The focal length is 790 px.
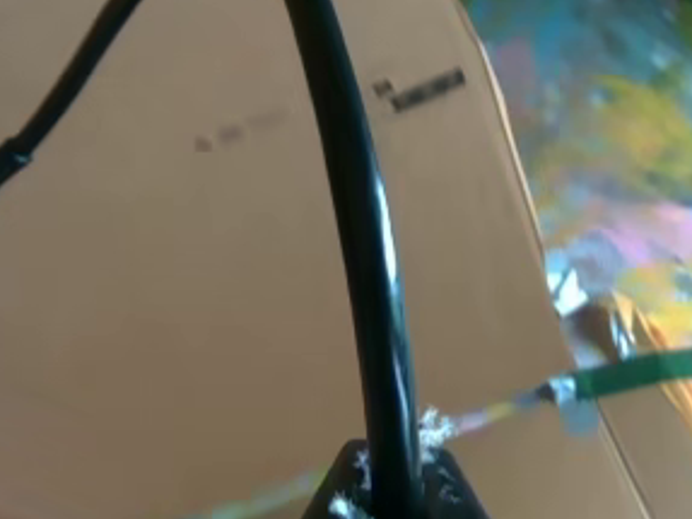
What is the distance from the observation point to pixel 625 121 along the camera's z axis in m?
1.343

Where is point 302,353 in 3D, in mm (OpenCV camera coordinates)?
(-47, 107, 920)

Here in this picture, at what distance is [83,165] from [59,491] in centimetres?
56.3

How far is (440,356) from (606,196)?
0.483 metres

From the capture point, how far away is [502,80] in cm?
149.5

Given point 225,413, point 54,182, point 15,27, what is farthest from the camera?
point 225,413

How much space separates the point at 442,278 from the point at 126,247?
0.339 meters

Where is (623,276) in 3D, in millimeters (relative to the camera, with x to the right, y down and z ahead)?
(435, 26, 1201)

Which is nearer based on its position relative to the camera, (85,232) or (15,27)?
(15,27)

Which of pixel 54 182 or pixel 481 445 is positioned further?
pixel 481 445

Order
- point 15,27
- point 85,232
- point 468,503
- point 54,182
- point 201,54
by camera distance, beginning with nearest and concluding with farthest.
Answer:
point 468,503
point 15,27
point 201,54
point 54,182
point 85,232

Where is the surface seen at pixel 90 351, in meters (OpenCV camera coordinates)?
(-0.256, 0.091, 0.823)

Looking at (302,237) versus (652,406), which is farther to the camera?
(652,406)

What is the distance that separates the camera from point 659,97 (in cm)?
134.5

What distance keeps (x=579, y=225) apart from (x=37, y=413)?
0.845m

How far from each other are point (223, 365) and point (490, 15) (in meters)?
1.036

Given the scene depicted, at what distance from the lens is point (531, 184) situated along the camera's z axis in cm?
134.8

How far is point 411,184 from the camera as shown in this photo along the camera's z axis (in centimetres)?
73.4

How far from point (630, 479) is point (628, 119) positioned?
62.9cm

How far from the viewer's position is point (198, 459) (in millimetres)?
1066

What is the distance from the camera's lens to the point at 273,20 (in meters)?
0.564

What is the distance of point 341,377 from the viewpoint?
0.986 meters

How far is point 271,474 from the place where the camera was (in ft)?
3.788
